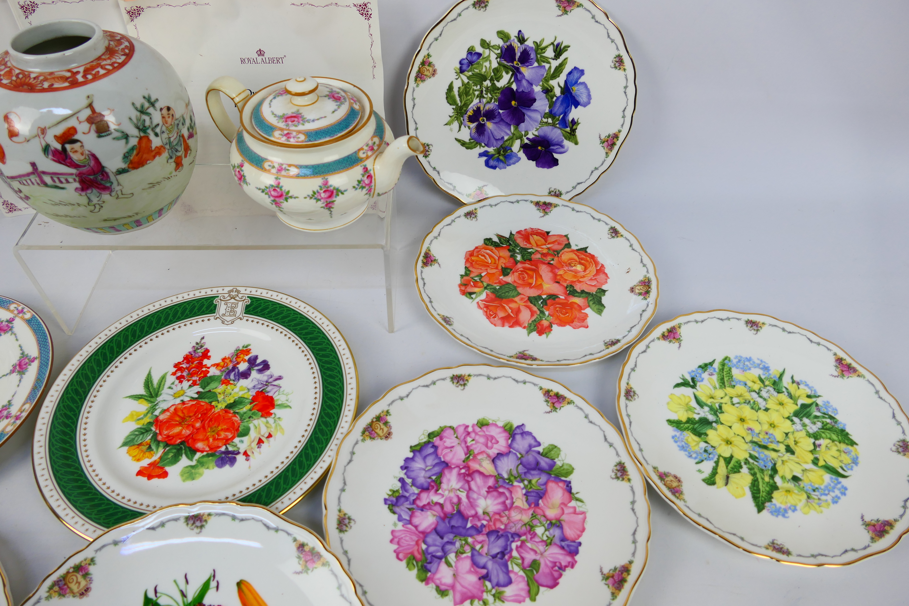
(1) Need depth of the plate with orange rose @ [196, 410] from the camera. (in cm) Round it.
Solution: 48 centimeters
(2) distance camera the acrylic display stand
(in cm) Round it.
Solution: 52 centimeters
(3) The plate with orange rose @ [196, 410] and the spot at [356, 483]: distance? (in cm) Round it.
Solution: 14 centimeters
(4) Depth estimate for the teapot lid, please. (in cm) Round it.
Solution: 43 centimeters
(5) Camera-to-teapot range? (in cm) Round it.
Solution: 42 centimeters
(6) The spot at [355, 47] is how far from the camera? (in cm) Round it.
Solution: 54 centimeters
